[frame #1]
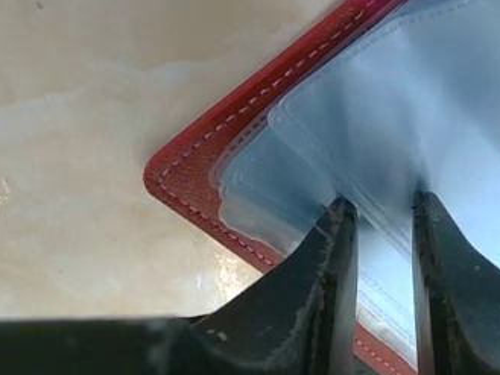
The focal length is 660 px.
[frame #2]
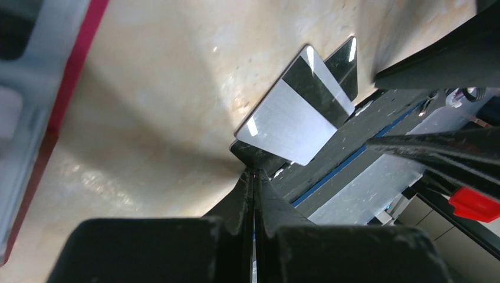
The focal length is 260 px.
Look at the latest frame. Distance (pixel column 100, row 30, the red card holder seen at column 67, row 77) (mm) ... 15
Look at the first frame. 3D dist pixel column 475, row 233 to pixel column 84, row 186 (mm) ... 87
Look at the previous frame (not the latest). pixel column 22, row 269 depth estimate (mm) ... 162
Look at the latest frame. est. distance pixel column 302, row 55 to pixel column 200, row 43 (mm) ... 51
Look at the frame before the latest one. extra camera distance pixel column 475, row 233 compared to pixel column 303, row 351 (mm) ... 77
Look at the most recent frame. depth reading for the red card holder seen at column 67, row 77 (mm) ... 64
